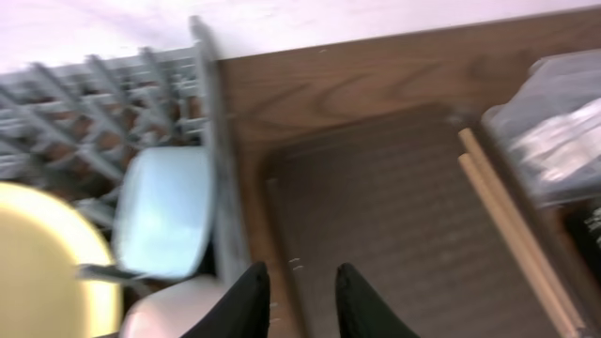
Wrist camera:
Along the camera's viewing axis, the surface at column 320, row 293 is 31.2 cm out.
Between the surface at column 254, row 32 and the surface at column 197, row 142, the one lying at greater depth is the surface at column 254, row 32.
The surface at column 420, row 196 lies at roughly 35.9 cm from the camera.
